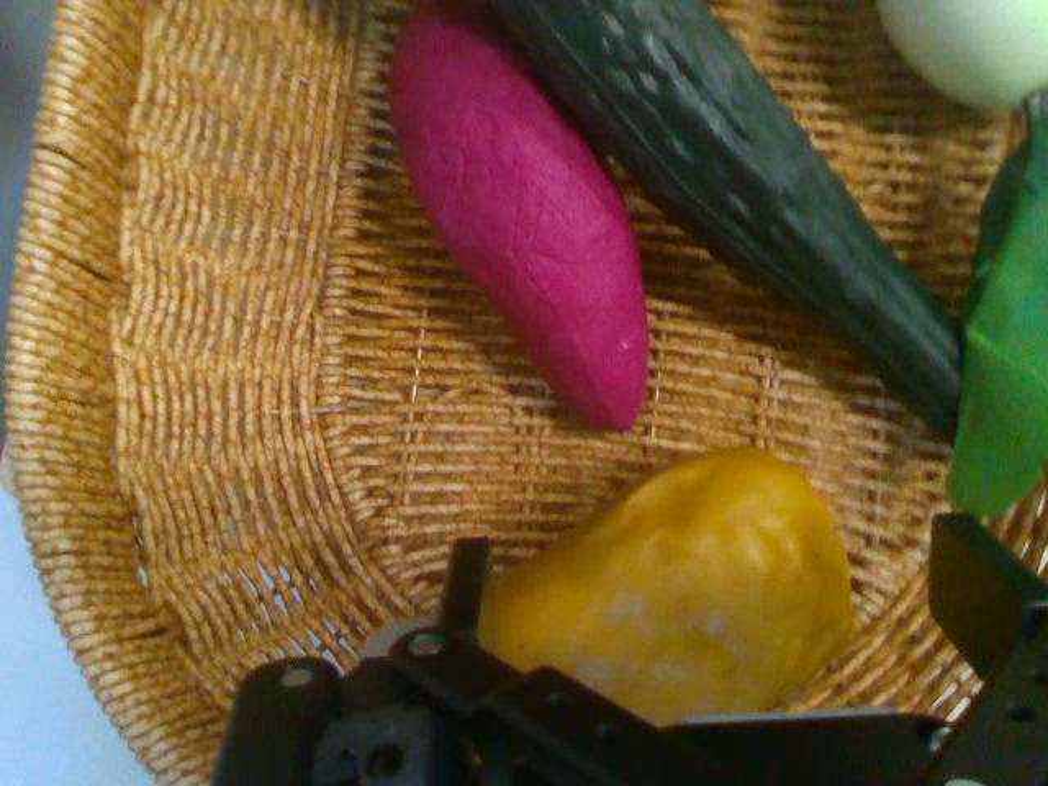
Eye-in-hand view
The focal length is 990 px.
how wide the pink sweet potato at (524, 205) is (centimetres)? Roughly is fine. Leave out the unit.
4
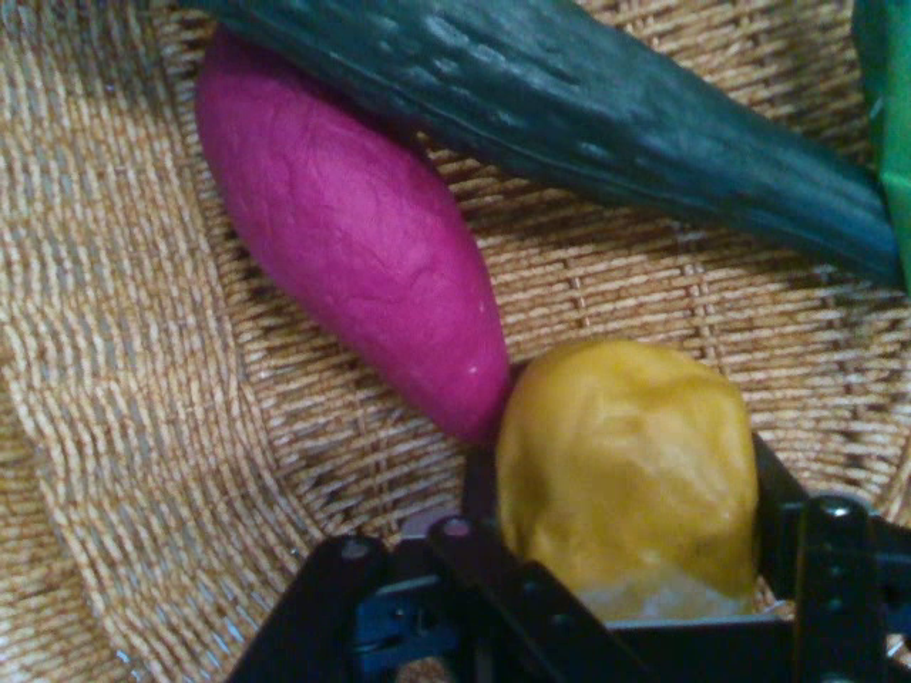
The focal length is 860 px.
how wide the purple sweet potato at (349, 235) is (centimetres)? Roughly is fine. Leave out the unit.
4
